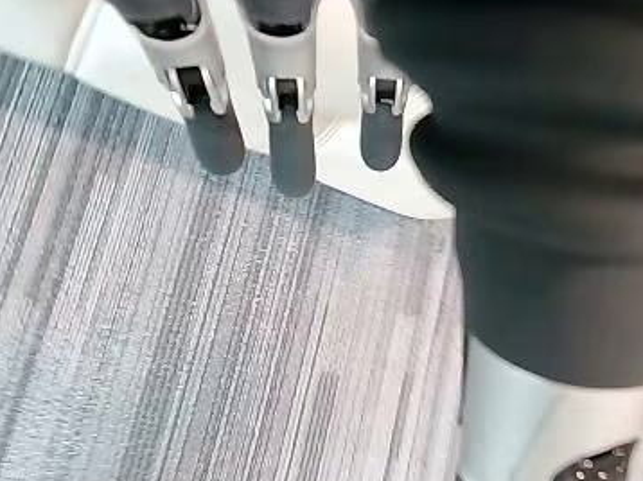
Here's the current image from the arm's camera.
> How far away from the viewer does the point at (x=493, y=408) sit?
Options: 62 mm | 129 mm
62 mm
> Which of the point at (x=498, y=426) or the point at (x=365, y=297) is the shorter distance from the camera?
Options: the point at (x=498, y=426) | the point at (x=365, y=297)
the point at (x=498, y=426)
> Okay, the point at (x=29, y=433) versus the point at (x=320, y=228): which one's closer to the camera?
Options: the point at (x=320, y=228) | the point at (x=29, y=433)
the point at (x=29, y=433)
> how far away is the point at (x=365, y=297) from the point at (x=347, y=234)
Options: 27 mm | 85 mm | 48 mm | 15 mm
85 mm
